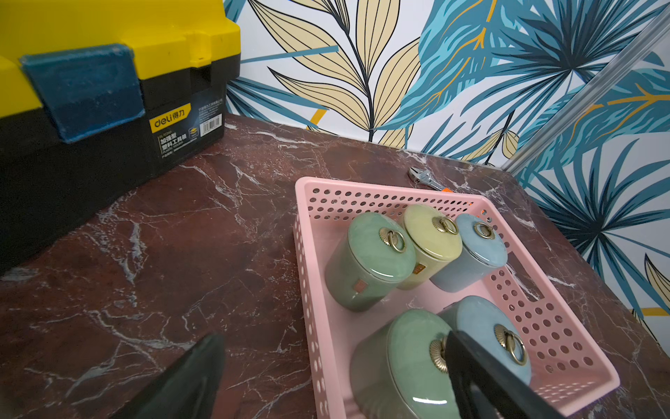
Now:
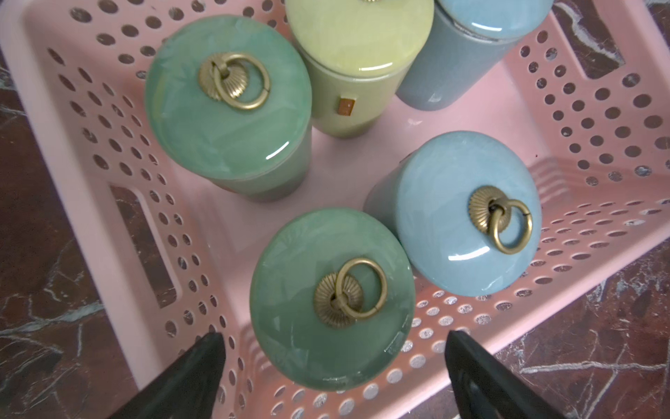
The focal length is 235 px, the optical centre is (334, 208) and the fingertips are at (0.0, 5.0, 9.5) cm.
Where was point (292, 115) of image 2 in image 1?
[411, 261]
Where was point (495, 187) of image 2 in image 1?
[504, 327]
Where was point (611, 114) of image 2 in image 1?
[546, 323]
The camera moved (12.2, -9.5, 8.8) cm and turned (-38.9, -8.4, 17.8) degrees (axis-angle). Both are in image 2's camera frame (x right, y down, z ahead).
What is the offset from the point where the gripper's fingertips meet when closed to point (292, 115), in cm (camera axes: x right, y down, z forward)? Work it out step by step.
Same point in image 1: (411, 261)
Lens distortion: small
Without the rotation = (411, 261) rotated by (38.9, 8.4, -17.8) degrees = (452, 52)
Shift in x = 452 - 292 = 160 px
Pixels from centre = 452 - 334 = 118 px
Depth = (focal length · move right - pixels from centre · move ahead) / shift = (235 · 12.2 - 118 · 8.8) / 160 = (2867 - 1038.4) / 160 = 1828.6 / 160 = 11.4 cm
Right of the camera ≈ -2.0 cm
Down from the camera ≈ -4.2 cm
Offset = (right, down, depth) - fingertips = (-2.0, -4.2, 11.4) - (0.0, 5.0, 9.5) = (-2.0, -9.2, 1.9) cm
Between the fingers? no
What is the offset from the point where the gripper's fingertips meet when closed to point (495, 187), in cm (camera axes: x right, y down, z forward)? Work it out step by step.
Same point in image 1: (504, 327)
Lens distortion: small, but non-square pixels can throw off triangulation
Depth ≈ 11.2 cm
Right of the camera = (x - centre x) · depth / focal length = (495 - 334) · 11.2 / 235 = 7.7 cm
Down from the camera = (y - centre y) · depth / focal length = (187 - 208) · 11.2 / 235 = -1.0 cm
Offset = (right, down, depth) - fingertips = (7.7, -1.0, 11.2) - (0.0, 5.0, 9.5) = (7.7, -6.0, 1.7) cm
Between the fingers? no
